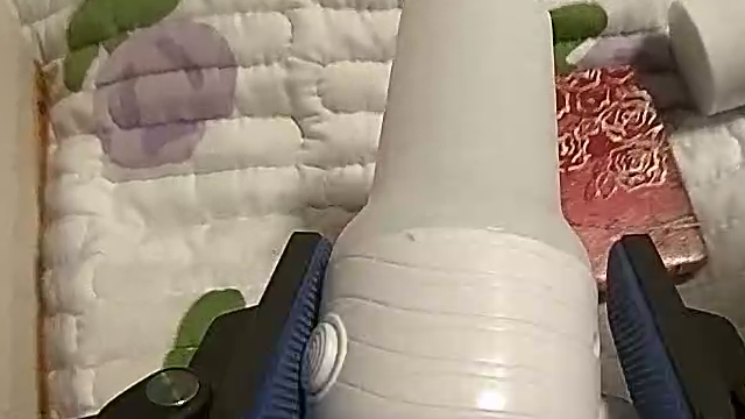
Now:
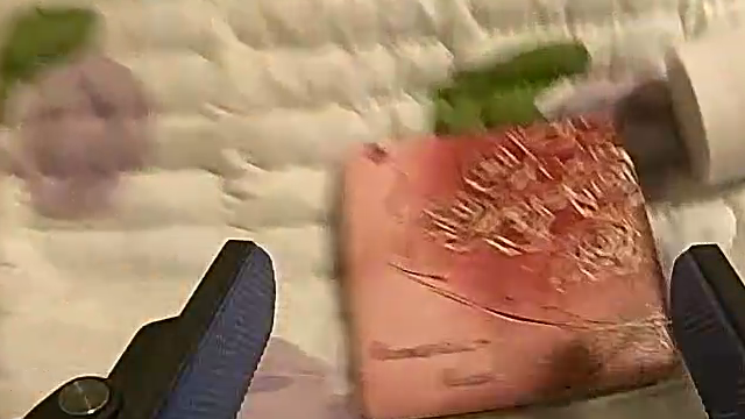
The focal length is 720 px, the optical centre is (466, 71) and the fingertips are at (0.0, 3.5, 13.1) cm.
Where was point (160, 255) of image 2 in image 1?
[240, 194]
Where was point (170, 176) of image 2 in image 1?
[252, 123]
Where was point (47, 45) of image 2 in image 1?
[129, 14]
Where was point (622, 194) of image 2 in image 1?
[645, 125]
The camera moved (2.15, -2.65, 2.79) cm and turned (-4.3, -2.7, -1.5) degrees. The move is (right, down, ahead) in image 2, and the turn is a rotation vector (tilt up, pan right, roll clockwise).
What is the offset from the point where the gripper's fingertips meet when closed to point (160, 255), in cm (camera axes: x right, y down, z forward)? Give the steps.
Same point in image 1: (240, 194)
Lens distortion: too large to triangulate
Estimated depth ≈ 15.5 cm
Right of the camera ≈ -7.2 cm
Down from the camera ≈ 4.3 cm
Offset = (right, down, depth) − fingertips = (-7.2, 4.3, 15.5) − (0.0, 3.5, 13.1) = (-7.2, 0.8, 2.4) cm
Between the fingers? no
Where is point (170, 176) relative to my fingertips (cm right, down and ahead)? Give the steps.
Same point in image 1: (252, 123)
Lens distortion: too large to triangulate
Estimated depth ≈ 15.9 cm
Right of the camera ≈ -7.0 cm
Down from the camera ≈ 2.5 cm
Offset = (right, down, depth) − fingertips = (-7.0, 2.5, 15.9) − (0.0, 3.5, 13.1) = (-7.0, -1.0, 2.8) cm
Between the fingers? no
